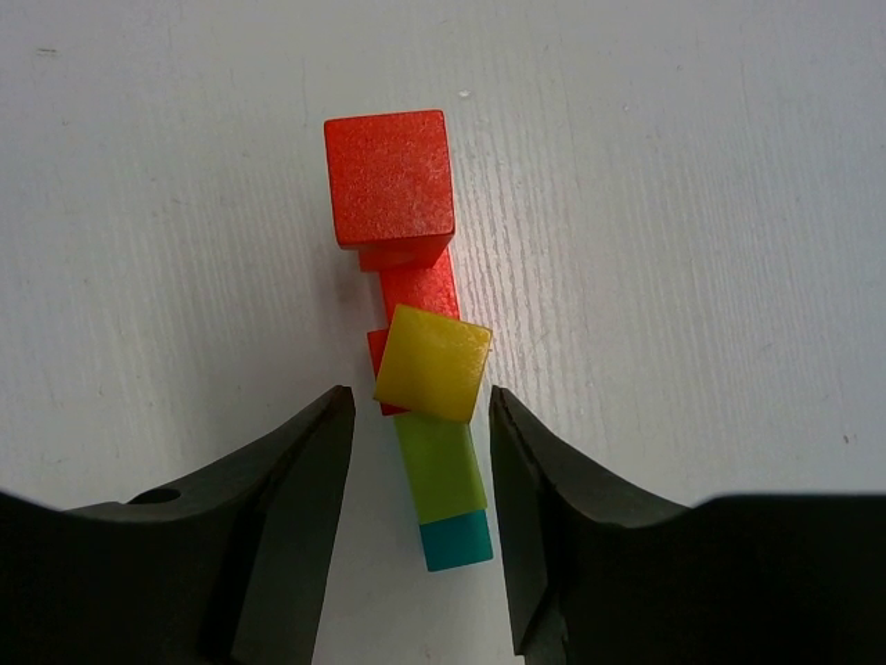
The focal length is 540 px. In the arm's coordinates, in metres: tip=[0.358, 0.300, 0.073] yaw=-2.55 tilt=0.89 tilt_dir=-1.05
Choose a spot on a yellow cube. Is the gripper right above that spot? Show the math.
Yellow cube: pixel (435, 353)
Where the gripper would land: (420, 401)
Offset right in the image ~ 0.003 m
Offset up in the image ~ 0.014 m
Image right, in the arm's axes = (cos(yaw), sin(yaw)) = (cos(-2.55), sin(-2.55)) = (-0.830, -0.558)
Image up, in the arm's axes = (-sin(yaw), cos(yaw)) = (0.558, -0.830)
Move = offset right * image right + offset up * image up = 0.003 * (-0.830, -0.558) + 0.014 * (0.558, -0.830) = (0.005, -0.013) m
Goal = tip + move = (0.358, 0.300) + (0.005, -0.013) = (0.363, 0.287) m
Length of the move = sqrt(0.005**2 + (-0.013)**2) = 0.014 m
Lined up (within 0.02 m)? 0.014 < 0.02, so yes
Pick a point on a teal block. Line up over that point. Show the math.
Teal block: pixel (457, 541)
Where the gripper would land: (420, 401)
Offset right in the image ~ 0.016 m
Offset up in the image ~ -0.057 m
Image right, in the arm's axes = (cos(yaw), sin(yaw)) = (cos(-2.55), sin(-2.55)) = (-0.830, -0.558)
Image up, in the arm's axes = (-sin(yaw), cos(yaw)) = (0.558, -0.830)
Move = offset right * image right + offset up * image up = 0.016 * (-0.830, -0.558) + (-0.057) * (0.558, -0.830) = (-0.045, 0.038) m
Goal = tip + move = (0.358, 0.300) + (-0.045, 0.038) = (0.313, 0.338) m
Length of the move = sqrt((-0.045)**2 + 0.038**2) = 0.059 m
Lined up to begin with (within 0.02 m)? 0.059 >= 0.02, so no
